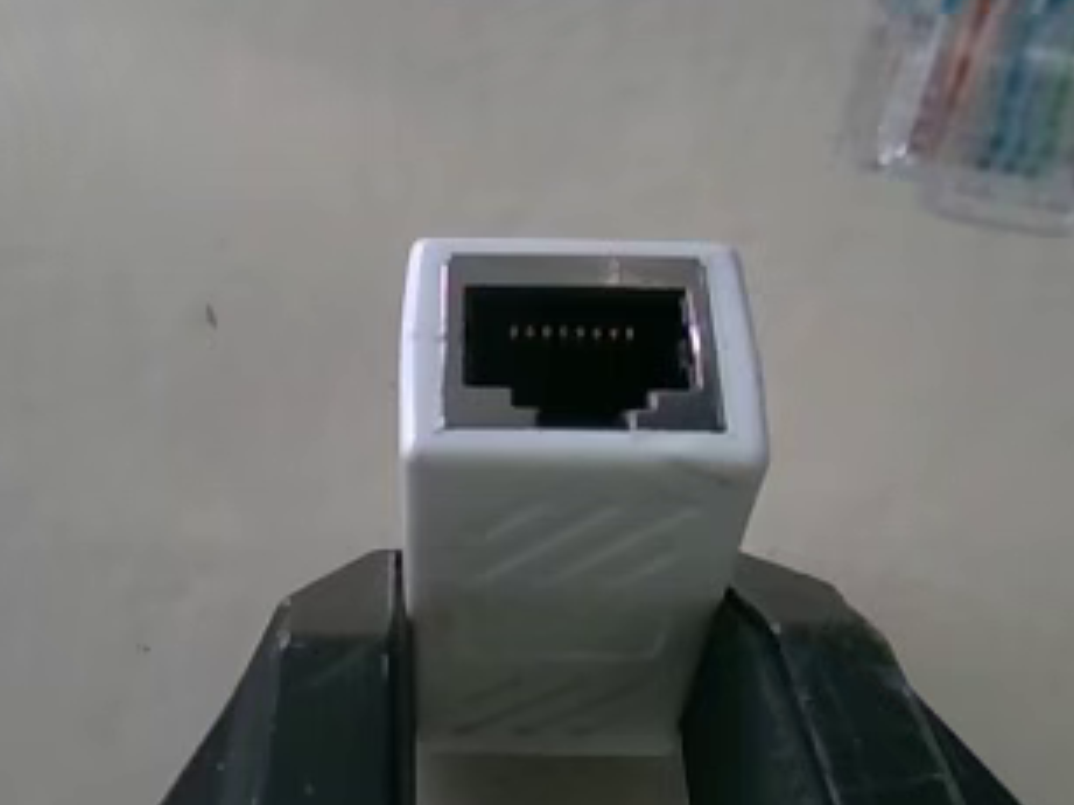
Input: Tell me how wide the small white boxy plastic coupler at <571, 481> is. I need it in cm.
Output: 2.0cm
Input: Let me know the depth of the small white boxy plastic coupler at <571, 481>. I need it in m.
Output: 0.080m
